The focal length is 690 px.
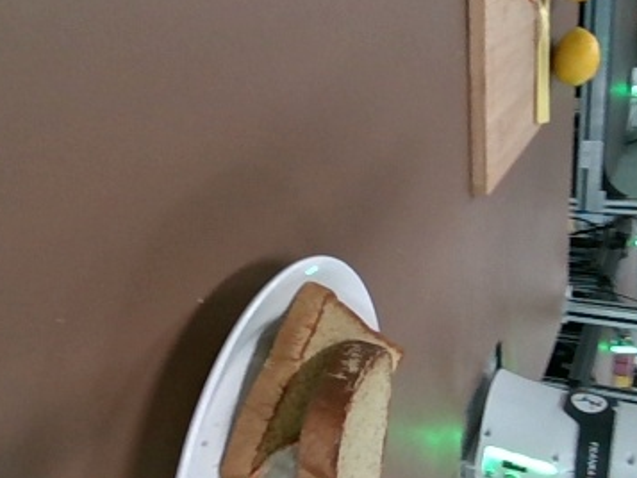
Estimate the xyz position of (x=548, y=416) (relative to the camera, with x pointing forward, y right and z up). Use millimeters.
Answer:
(829, 264, -206)

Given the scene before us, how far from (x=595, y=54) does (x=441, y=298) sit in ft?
1.881

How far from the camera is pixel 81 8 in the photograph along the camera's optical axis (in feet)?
0.788

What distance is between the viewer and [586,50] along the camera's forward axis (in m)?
1.046

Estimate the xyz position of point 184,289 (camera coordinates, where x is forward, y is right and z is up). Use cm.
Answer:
(30.8, -6.1, -2.3)

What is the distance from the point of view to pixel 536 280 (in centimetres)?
116.3

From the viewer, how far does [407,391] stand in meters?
0.608

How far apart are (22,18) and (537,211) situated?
1006 mm

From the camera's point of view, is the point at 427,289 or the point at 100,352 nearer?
the point at 100,352

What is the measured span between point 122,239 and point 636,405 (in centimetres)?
73.1

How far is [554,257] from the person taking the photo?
1319 millimetres

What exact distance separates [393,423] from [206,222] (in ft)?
1.090

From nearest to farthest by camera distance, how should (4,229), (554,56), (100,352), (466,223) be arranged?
(4,229) < (100,352) < (466,223) < (554,56)

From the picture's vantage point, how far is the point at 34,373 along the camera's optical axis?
231 millimetres

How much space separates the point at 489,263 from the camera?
2.787ft

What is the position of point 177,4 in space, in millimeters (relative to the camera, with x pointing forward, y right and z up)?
(288, -60, 99)

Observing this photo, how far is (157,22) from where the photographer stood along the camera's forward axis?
27.8 cm

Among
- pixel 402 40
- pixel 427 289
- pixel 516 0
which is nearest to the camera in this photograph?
pixel 402 40

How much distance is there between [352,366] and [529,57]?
65.3 cm

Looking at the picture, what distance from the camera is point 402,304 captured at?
1.900 ft

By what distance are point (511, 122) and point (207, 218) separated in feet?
1.897

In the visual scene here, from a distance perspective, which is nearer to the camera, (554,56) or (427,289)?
(427,289)
